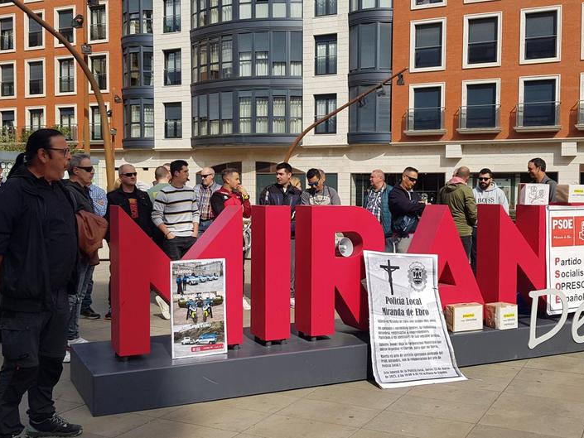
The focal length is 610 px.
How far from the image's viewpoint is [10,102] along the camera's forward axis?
136 feet

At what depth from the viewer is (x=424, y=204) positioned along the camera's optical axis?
6981mm

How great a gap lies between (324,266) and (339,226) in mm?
350

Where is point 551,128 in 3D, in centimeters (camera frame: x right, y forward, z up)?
(1194, 2805, 416)

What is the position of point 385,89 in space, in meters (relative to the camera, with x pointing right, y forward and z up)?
(4.89, 31.87, 6.79)

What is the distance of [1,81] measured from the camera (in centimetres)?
4180

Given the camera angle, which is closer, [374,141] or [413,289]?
[413,289]

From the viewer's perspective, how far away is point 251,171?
113 feet

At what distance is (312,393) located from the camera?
474 cm

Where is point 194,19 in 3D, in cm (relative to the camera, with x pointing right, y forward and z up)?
(-574, 3597, 1172)

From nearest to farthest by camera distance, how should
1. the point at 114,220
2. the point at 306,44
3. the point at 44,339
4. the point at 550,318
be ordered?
the point at 44,339 < the point at 114,220 < the point at 550,318 < the point at 306,44

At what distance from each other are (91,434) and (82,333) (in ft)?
9.90

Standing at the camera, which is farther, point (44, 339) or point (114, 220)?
point (114, 220)

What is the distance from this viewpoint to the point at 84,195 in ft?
18.2

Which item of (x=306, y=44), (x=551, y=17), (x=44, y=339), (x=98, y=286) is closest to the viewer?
(x=44, y=339)

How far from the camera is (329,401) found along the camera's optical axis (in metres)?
4.55

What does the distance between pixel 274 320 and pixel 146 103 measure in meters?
34.4

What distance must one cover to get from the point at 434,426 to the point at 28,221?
2.83 m

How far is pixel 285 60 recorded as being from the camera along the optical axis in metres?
33.4

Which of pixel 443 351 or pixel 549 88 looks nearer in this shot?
pixel 443 351

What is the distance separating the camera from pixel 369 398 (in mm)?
4615

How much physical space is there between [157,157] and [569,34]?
76.7 ft

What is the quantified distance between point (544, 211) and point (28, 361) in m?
4.67
